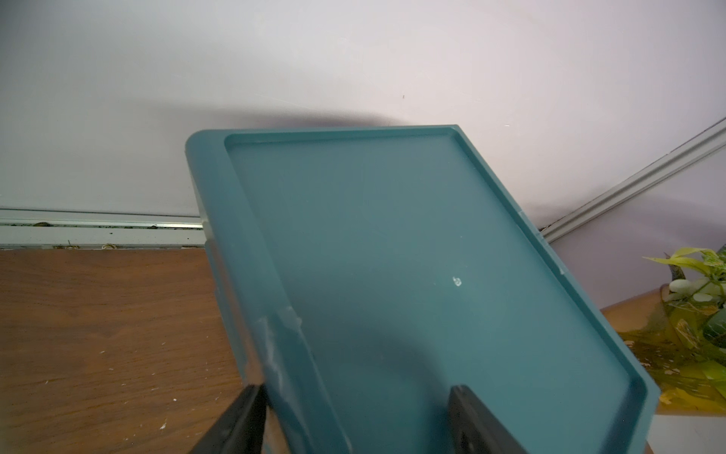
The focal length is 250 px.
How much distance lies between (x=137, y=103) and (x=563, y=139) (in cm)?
49.7

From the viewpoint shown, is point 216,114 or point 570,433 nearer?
point 570,433

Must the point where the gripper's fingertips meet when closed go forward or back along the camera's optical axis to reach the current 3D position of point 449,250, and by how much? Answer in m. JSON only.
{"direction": "forward", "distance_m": 0.047}

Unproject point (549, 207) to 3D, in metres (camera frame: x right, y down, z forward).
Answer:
(0.402, -0.060, 0.544)

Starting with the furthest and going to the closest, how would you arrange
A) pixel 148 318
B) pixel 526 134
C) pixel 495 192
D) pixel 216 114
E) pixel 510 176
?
pixel 510 176 → pixel 526 134 → pixel 148 318 → pixel 216 114 → pixel 495 192

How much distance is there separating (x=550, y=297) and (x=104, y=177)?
1.268ft

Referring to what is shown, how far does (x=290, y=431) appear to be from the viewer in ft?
0.228

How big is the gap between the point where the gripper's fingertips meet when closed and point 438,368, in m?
0.033

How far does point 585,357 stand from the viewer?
142mm

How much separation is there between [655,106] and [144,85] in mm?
597

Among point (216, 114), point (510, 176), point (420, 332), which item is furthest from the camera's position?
point (510, 176)

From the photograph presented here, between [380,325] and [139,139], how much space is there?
0.263 meters

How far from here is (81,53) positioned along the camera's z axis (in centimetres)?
17.0

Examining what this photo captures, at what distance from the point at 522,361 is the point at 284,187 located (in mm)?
139

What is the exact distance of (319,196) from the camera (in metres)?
0.123

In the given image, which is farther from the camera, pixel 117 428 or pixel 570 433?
pixel 117 428

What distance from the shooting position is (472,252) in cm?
15.0

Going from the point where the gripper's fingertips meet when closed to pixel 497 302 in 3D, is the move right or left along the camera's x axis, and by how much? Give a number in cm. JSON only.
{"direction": "right", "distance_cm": 7.3}

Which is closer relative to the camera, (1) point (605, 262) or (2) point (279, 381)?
(2) point (279, 381)

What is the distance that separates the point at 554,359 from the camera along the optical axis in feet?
0.436

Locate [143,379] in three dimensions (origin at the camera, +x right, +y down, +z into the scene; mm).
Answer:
(-198, 120, 229)

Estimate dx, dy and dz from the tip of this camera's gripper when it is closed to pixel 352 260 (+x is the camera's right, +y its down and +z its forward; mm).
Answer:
(-4, -41, 20)

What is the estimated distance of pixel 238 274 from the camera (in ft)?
0.281

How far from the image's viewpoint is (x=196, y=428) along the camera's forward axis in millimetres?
226

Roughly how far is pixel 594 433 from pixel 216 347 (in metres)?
0.297

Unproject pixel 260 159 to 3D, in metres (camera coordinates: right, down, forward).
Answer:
(-0.049, -0.035, 0.122)

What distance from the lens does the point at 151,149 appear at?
234 mm
